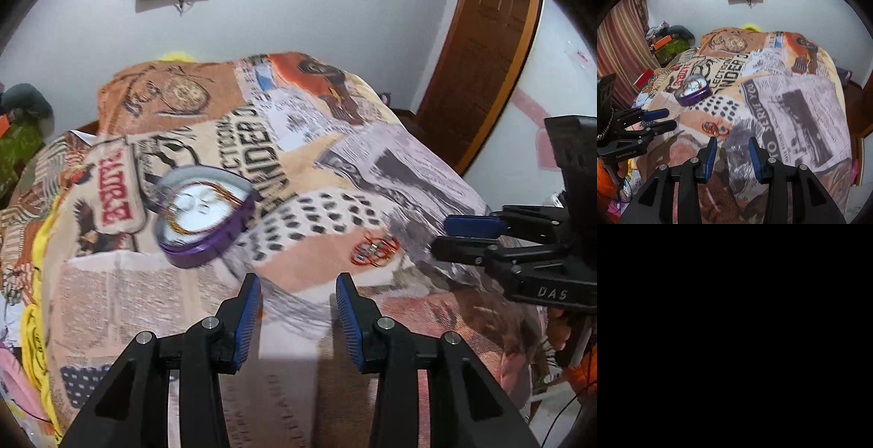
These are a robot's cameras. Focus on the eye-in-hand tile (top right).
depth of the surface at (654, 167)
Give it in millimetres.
130 mm
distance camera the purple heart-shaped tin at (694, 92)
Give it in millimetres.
238 mm
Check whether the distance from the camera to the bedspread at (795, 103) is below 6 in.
no
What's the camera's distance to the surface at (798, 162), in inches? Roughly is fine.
5 in
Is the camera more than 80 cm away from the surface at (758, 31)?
yes
